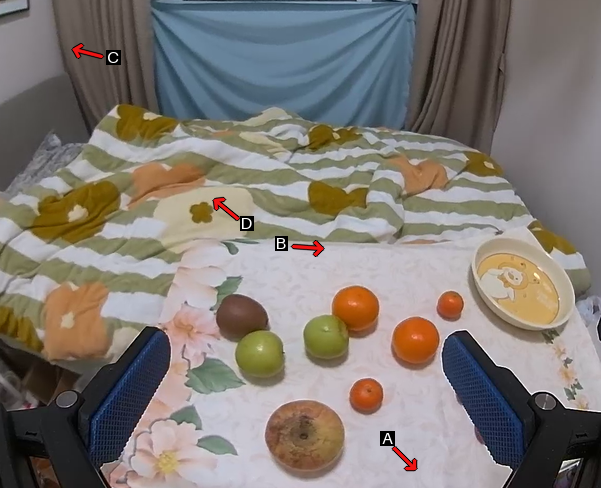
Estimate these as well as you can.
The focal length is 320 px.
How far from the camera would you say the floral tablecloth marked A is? 260 mm
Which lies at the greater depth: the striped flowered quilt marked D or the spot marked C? the spot marked C
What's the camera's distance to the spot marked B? 516 mm
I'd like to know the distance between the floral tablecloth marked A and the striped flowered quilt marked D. 784 mm
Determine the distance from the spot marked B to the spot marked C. 1554 mm
